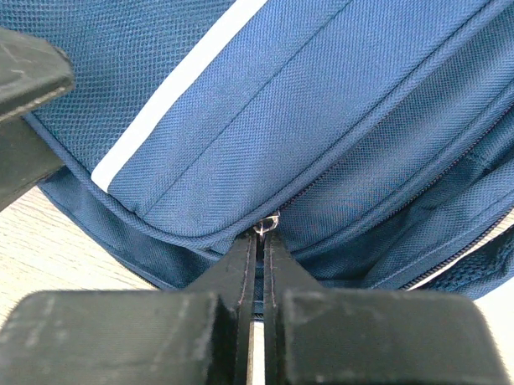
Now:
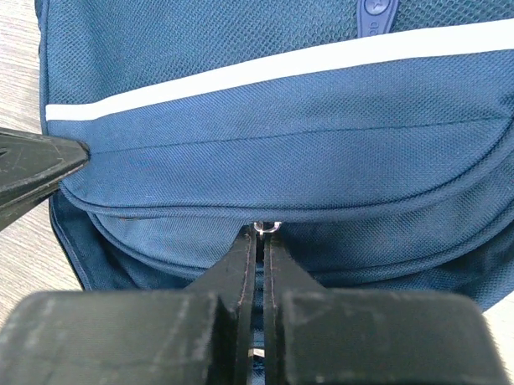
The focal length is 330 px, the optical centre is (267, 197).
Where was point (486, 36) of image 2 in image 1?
out of view
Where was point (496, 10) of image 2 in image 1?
out of view
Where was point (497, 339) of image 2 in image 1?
out of view
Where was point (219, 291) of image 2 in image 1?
on the gripper
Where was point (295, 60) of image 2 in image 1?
out of view
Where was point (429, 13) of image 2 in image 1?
out of view
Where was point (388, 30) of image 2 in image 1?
out of view
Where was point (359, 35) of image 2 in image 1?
out of view
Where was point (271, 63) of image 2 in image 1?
out of view
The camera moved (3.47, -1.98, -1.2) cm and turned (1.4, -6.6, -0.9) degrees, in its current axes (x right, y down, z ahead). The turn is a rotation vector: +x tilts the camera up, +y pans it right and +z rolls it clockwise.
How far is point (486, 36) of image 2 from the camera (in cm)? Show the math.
In image 1: out of view, so can't triangulate
Estimated depth ≈ 9.8 cm
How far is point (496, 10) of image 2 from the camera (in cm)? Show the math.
In image 1: out of view, so can't triangulate
Estimated depth ≈ 9.7 cm
